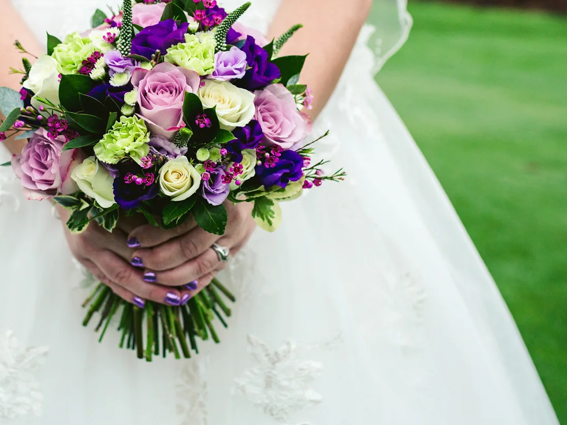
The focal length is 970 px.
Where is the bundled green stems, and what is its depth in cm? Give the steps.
Position in the image: (160, 320)
Opposite edges: (83, 321), (227, 321)
Apparent size = 227 - 83 = 144 px
Physical size: about 13.0 cm
Depth = focal length * physical size / apparent size = 970 * 13.0 / 144 = 87.6 cm
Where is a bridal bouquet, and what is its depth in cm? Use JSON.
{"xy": [161, 137], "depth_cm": 75.7}
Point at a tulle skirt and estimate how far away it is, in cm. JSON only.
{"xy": [244, 405], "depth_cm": 88.7}
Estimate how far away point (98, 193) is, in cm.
75.9
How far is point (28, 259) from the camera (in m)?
0.93
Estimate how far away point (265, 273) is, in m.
0.93
